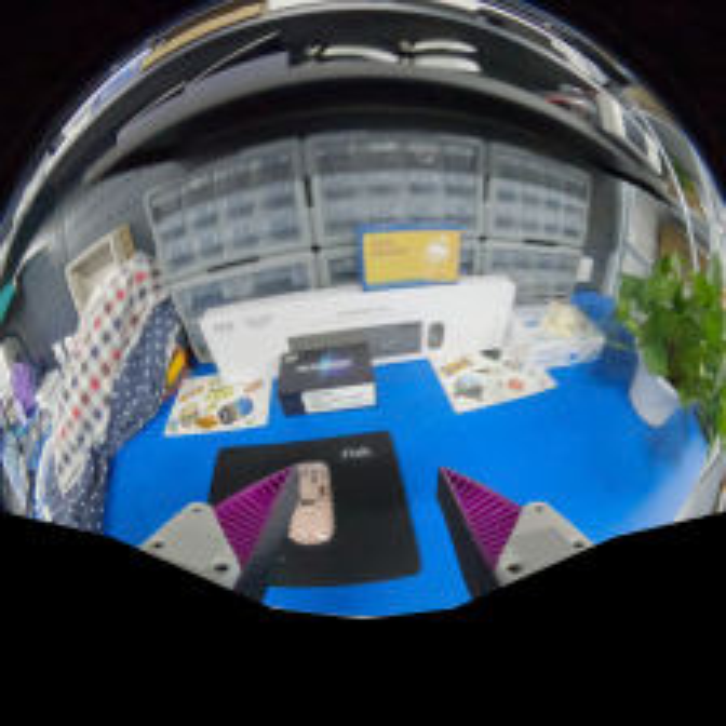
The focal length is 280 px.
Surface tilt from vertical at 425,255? 1°
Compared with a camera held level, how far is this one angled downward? 39°
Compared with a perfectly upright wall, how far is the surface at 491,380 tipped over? 88°
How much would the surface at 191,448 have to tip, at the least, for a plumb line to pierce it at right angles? 0°
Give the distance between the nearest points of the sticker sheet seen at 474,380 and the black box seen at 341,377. 113 millimeters
